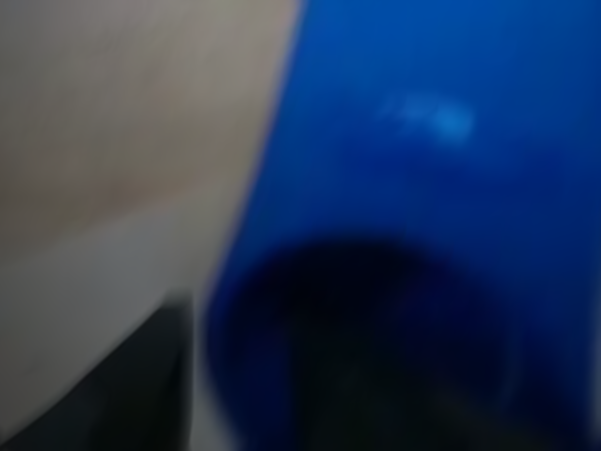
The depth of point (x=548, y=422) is 0.122 m.
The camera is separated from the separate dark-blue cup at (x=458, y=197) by 0.106 m.
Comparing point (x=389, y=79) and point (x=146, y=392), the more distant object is point (x=389, y=79).
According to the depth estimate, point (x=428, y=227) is 0.107 m from the camera.
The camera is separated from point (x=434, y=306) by 0.111 m.
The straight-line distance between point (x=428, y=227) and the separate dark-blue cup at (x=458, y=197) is 0.006 m.
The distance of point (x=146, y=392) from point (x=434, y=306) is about 0.057 m.
